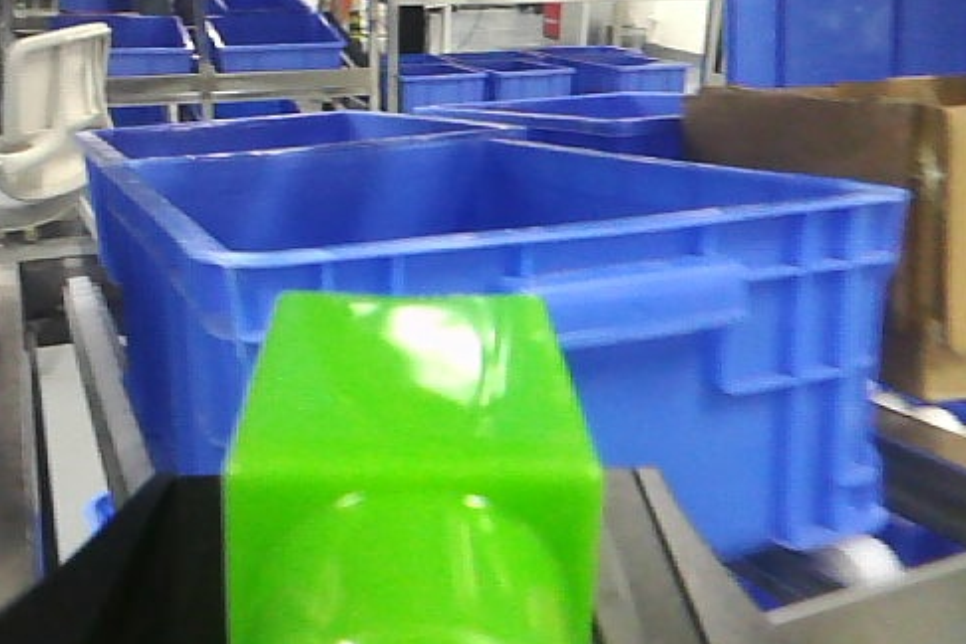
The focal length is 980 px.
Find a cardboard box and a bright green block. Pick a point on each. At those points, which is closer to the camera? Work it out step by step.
Cardboard box: pixel (955, 140), depth ~ 58.2 cm
Bright green block: pixel (416, 480), depth ~ 8.3 cm
Depths: 8.3 < 58.2
Closer to the camera: bright green block
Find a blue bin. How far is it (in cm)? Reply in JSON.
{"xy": [712, 295], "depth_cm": 42.0}
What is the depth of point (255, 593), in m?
0.08
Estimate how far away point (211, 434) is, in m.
0.41
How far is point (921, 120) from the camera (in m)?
0.59
